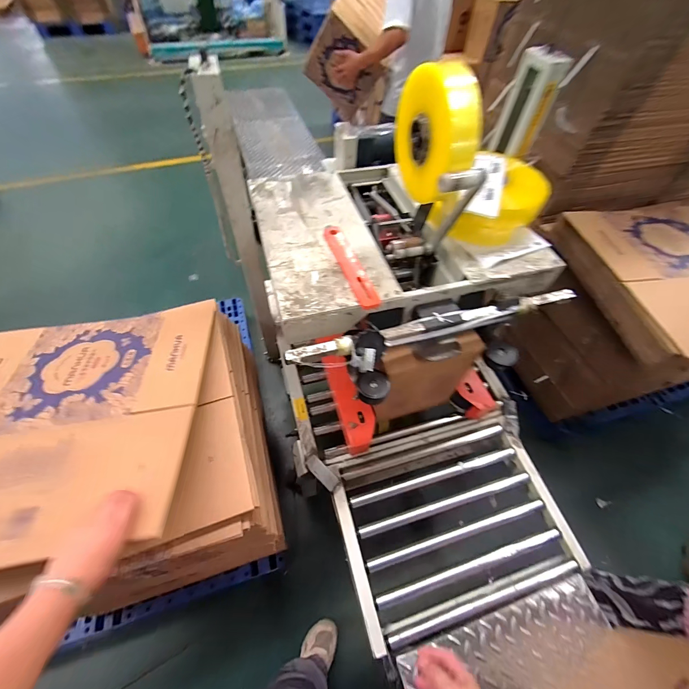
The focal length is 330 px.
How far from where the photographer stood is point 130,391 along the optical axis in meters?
0.73

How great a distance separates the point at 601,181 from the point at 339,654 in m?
2.03

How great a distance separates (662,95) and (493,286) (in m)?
1.14

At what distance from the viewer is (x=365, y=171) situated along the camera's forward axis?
1009 mm

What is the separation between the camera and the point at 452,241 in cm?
81.1

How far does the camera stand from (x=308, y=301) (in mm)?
677

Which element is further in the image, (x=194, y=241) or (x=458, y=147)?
(x=194, y=241)

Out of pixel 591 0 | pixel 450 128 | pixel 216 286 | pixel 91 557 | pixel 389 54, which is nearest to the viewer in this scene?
pixel 91 557

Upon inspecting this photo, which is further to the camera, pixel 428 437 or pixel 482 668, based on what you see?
pixel 428 437

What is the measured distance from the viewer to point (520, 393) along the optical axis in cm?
163.2

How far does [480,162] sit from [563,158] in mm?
533

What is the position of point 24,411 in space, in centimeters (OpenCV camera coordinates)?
(-69.3, 14.5, 70.4)

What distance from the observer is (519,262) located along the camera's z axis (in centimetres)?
77.2

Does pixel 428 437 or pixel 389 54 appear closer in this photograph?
pixel 428 437

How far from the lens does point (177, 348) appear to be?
0.82 meters

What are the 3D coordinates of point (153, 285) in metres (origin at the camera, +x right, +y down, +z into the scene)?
(-1.218, -0.377, 2.078)

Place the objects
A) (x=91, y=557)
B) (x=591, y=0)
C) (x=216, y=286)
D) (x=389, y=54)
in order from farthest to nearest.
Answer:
1. (x=216, y=286)
2. (x=389, y=54)
3. (x=591, y=0)
4. (x=91, y=557)

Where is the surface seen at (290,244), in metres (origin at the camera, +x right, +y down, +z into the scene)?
(-0.131, -0.241, 0.781)

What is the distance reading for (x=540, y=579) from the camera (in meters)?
0.82

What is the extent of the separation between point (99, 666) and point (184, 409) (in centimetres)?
105.6

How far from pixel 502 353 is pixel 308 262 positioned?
529mm

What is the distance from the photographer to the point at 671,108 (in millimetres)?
1137

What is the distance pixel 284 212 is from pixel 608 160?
1.34m
